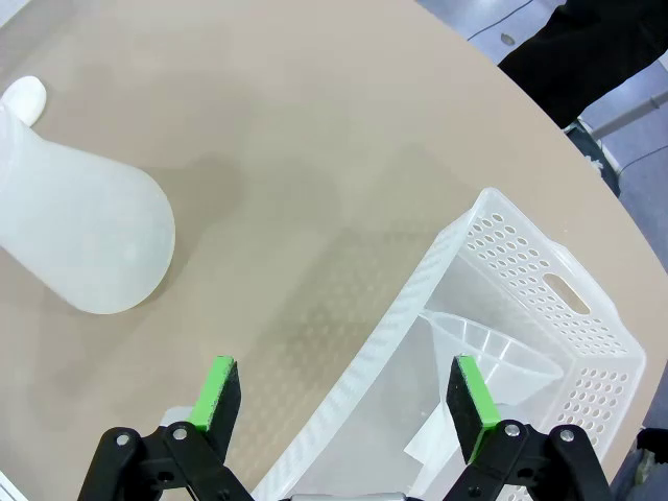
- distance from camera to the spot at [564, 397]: 11.4 inches
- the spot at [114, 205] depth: 6.7 inches
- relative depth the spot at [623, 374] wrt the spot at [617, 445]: -2.0 inches
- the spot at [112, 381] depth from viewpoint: 9.0 inches
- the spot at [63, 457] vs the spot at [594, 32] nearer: the spot at [63, 457]
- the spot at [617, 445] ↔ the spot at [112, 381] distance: 19.5 inches
